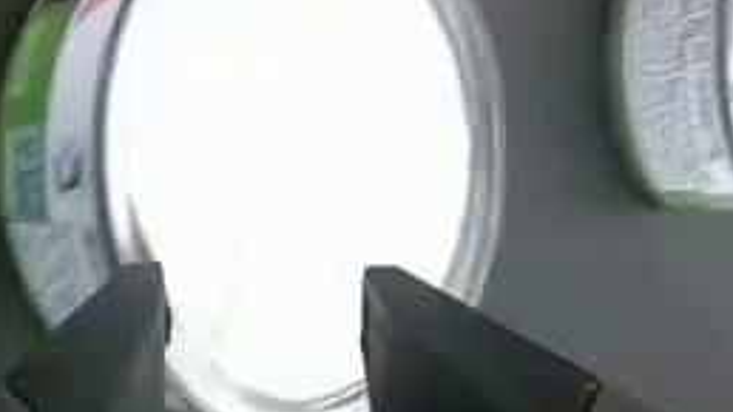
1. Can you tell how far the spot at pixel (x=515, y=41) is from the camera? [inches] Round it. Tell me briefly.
Depth: 9 in.
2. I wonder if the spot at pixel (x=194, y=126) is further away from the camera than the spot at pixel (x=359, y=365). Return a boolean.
false
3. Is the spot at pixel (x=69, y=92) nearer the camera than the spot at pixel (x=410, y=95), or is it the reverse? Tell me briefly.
Closer: the spot at pixel (x=69, y=92)
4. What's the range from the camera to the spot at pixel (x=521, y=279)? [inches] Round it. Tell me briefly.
About 9 in from the camera.
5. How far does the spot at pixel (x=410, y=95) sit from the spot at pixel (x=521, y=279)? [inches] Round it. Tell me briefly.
They're about 4 in apart.
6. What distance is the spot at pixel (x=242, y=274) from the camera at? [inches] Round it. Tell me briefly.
Depth: 5 in.
